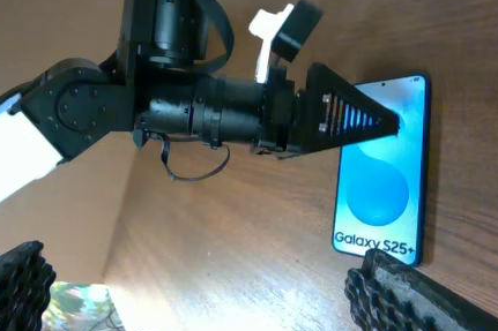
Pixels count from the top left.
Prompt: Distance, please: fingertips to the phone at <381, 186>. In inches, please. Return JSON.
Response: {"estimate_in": 10.8}

